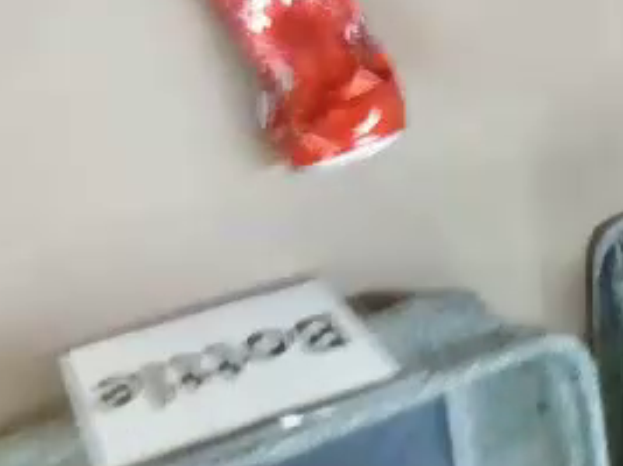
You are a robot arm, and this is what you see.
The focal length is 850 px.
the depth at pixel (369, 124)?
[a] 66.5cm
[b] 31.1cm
[b]
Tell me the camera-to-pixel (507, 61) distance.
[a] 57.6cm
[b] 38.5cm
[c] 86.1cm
[b]
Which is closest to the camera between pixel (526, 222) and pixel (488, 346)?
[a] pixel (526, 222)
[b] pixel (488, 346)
[b]
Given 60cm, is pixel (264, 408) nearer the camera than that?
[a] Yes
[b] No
[a]
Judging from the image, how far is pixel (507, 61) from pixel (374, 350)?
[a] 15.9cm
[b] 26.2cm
[a]
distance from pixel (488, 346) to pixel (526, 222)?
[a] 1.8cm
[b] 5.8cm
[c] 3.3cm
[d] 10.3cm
[d]
